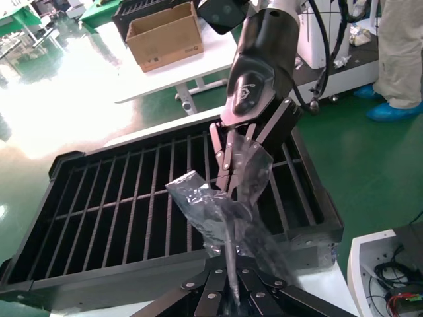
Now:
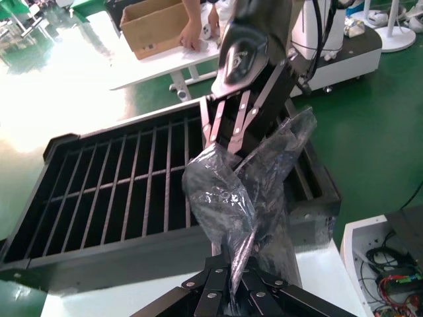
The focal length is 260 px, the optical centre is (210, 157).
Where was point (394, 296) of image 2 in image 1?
[404, 315]
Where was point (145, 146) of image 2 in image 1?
[148, 164]
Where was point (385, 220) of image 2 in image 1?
[394, 234]
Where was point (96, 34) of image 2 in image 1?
[104, 44]
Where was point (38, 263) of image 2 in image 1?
[41, 285]
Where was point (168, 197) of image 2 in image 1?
[170, 219]
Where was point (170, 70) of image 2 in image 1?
[175, 83]
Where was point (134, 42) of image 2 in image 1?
[139, 55]
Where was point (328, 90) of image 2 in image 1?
[334, 99]
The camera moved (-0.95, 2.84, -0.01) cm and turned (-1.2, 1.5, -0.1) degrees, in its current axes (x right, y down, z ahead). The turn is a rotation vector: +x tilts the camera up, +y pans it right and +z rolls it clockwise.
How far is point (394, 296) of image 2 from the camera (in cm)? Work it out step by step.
Same point in image 1: (404, 315)
Lens distortion: small
With the camera's turn undone = (404, 315) rotated by (1.2, -1.5, 0.1) degrees = (391, 305)
Disparity in y = 305 - 296 = 9 px, too small to triangulate
Depth by eye ≈ 84.0 cm
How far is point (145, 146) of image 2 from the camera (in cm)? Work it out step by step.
Same point in image 1: (148, 164)
Lens distortion: small
With the camera's turn undone = (148, 164) rotated by (1.2, -1.5, 0.1) degrees = (141, 158)
Disparity in y = 158 - 146 = 12 px
Pixels from centre = 158 - 157 = 1 px
Depth = (focal length × move down - pixels from centre × move ahead) / disparity = (260 × 2.84 - 1 × (-0.01)) / 12 = (738.4 - (-0.01)) / 12 = 738.41 / 12 = 61.5 cm
